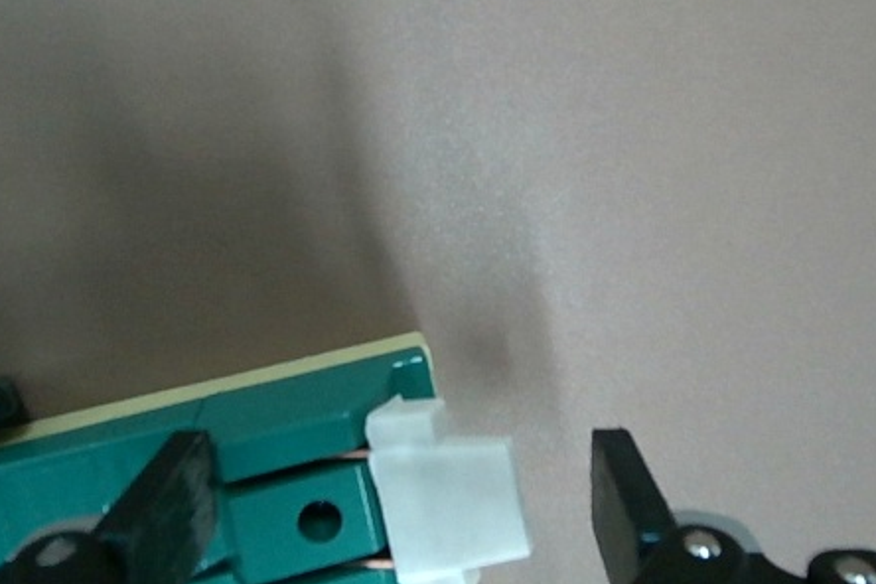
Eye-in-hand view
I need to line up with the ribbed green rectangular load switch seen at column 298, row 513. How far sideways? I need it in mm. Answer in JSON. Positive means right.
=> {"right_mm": -20}
